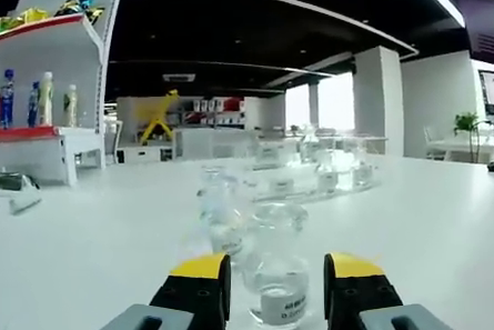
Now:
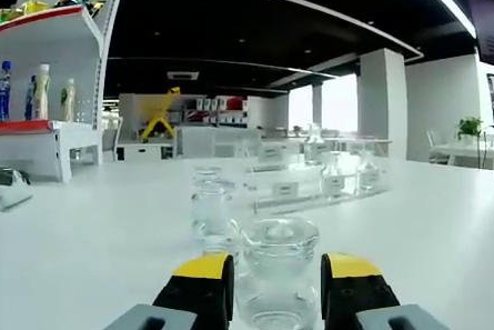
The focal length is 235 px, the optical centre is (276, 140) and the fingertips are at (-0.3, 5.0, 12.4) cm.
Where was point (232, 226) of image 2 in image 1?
[236, 216]
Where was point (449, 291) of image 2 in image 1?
[443, 284]
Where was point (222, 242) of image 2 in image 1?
[226, 231]
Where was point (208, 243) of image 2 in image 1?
[214, 232]
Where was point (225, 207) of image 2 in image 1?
[230, 200]
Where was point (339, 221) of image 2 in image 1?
[334, 215]
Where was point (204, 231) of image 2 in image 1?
[211, 221]
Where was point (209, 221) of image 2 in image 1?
[216, 212]
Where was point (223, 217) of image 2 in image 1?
[228, 209]
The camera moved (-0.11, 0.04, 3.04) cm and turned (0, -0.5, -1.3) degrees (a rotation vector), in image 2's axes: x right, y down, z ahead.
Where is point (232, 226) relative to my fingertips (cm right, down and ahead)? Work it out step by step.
Same point in image 1: (236, 216)
Lens distortion: small
Without the rotation = (236, 216) rotated by (0, 0.5, 1.3) degrees = (236, 215)
Parallax in y = 215 - 226 = -11 px
Pixels from centre = 215 - 140 = 75 px
Depth = (focal length · move down - pixels from centre · move ahead) / parallax = (235 · 0.04 - 75 · 3.04) / (-11) = (9.4 - 228) / (-11) = -218.6 / (-11) = 19.9 cm
Right of the camera ≈ -3.9 cm
Down from the camera ≈ 7.7 cm
From the fingertips = (right, down, depth) - fingertips = (-3.9, 7.7, 19.9) - (-0.3, 5.0, 12.4) = (-3.6, 2.7, 7.5) cm
Between the fingers? no
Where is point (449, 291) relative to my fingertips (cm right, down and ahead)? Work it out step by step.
Same point in image 1: (443, 284)
Lens distortion: too large to triangulate
Depth by eye ≈ 13.4 cm
Right of the camera ≈ 15.5 cm
Down from the camera ≈ 13.6 cm
From the fingertips = (right, down, depth) - fingertips = (15.5, 13.6, 13.4) - (-0.3, 5.0, 12.4) = (15.8, 8.6, 1.0) cm
Between the fingers? no
